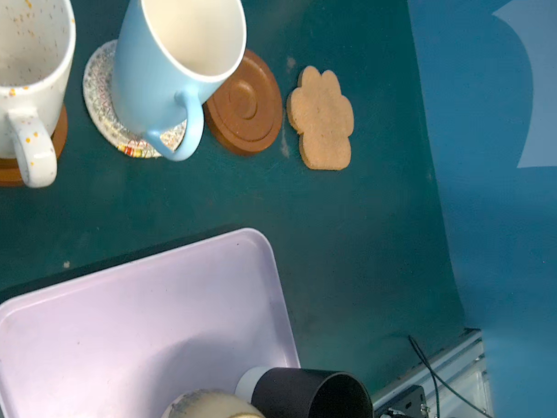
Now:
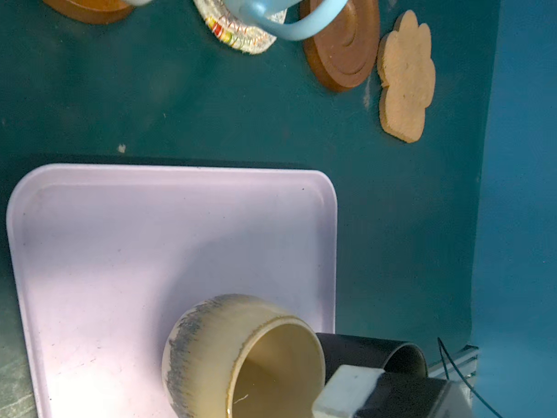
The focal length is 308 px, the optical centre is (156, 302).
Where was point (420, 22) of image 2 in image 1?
[322, 71]
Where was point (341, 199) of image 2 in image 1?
[277, 242]
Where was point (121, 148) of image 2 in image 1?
[66, 265]
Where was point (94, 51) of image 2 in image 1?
[31, 202]
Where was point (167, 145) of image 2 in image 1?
[105, 249]
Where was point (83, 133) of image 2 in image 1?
[33, 263]
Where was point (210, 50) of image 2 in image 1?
[127, 165]
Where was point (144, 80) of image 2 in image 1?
[75, 208]
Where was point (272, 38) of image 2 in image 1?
[178, 139]
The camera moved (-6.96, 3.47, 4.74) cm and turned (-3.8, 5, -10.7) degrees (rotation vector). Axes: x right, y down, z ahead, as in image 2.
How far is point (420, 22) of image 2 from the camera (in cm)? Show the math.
Match in image 1: (322, 71)
Lens distortion: small, but non-square pixels can throw off triangulation
Depth ~ 36.1 cm
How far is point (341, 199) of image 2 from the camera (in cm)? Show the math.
Match in image 1: (277, 242)
Lens distortion: small, but non-square pixels can throw off triangulation
Depth ~ 33.4 cm
